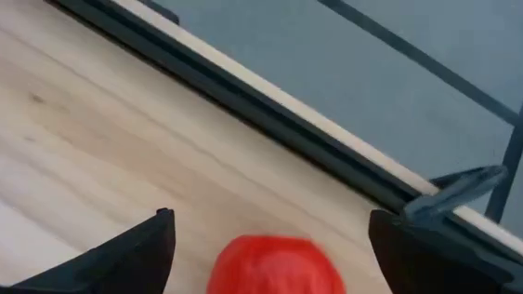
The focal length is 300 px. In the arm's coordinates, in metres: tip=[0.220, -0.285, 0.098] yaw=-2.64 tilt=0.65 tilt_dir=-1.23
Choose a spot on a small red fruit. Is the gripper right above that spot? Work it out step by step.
Small red fruit: at (276, 287)
Where the gripper would land: (245, 237)
Offset right in the picture ≈ 0.009 m
Offset up in the picture ≈ -0.027 m
Picture right, in the arm's axes = (cos(yaw), sin(yaw)) = (cos(-2.64), sin(-2.64)) = (-0.877, -0.481)
Picture up, in the arm's axes = (-sin(yaw), cos(yaw)) = (0.481, -0.877)
Move = offset right · picture right + offset up · picture up = 0.009 · (-0.877, -0.481) + (-0.027) · (0.481, -0.877) = (-0.021, 0.019) m
Target = tip + move = (0.220, -0.285) + (-0.021, 0.019) = (0.199, -0.266) m
Length of the move = √((-0.021)² + 0.019²) = 0.028 m
Lined up (within 0.02 m)? 0.028 ≥ 0.02, so no
